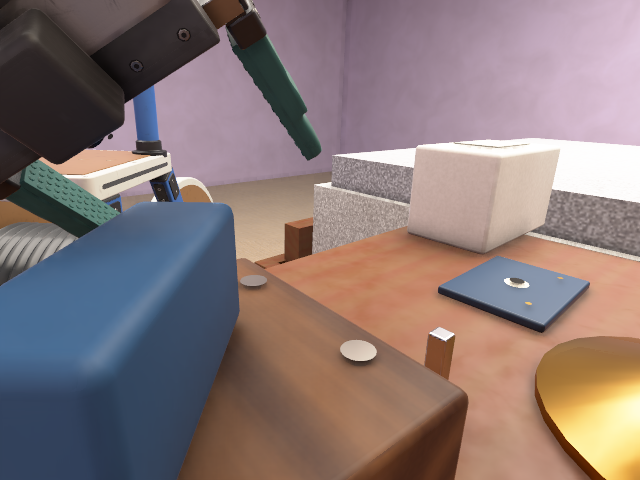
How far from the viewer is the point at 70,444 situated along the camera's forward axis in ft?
0.246

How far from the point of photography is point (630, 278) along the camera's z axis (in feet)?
1.642

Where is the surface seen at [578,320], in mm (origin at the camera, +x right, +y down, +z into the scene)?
(254, 79, 396)

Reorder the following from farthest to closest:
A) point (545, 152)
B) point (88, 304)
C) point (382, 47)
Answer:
point (382, 47)
point (545, 152)
point (88, 304)

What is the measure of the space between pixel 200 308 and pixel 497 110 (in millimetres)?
4579

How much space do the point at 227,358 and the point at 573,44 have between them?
4414 mm

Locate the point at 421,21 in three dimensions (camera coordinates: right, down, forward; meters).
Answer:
(1.136, -2.446, 4.500)

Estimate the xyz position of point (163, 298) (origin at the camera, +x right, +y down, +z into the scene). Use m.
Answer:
(-0.040, 0.015, 0.101)

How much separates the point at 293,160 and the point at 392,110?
139.5cm

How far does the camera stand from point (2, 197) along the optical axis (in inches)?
7.13

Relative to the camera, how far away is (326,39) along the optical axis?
16.759ft

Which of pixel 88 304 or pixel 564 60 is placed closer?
pixel 88 304

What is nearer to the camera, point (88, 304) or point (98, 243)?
point (88, 304)

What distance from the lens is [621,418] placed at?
239 millimetres

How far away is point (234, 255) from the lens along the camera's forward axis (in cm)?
18.1

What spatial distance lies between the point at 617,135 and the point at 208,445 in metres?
4.293

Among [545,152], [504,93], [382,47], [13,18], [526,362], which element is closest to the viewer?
[13,18]

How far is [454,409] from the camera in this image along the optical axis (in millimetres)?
150

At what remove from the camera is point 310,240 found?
1455 millimetres

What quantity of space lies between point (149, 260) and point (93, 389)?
48mm

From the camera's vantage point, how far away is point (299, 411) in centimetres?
14.3

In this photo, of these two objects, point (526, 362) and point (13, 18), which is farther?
point (526, 362)

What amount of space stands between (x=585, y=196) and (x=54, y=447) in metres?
0.936
